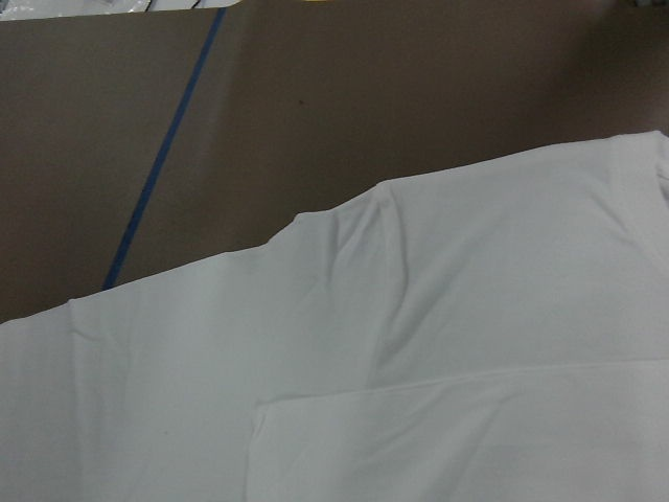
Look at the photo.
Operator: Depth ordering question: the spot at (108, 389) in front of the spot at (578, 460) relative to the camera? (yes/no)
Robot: no
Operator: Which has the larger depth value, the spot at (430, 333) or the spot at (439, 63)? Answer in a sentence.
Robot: Checking the spot at (430, 333) against the spot at (439, 63), the farther from the camera turns out to be the spot at (439, 63).
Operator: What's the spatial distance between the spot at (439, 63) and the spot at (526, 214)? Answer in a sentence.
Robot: The Euclidean distance from the spot at (439, 63) to the spot at (526, 214) measures 149 mm.
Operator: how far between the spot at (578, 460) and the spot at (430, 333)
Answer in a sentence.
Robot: The distance separating the spot at (578, 460) and the spot at (430, 333) is roughly 104 mm.
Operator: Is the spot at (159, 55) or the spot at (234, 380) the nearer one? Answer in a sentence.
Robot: Of the spot at (234, 380) and the spot at (159, 55), the one nearer the lens is the spot at (234, 380).
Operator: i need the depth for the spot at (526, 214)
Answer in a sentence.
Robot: The depth of the spot at (526, 214) is 319 mm.
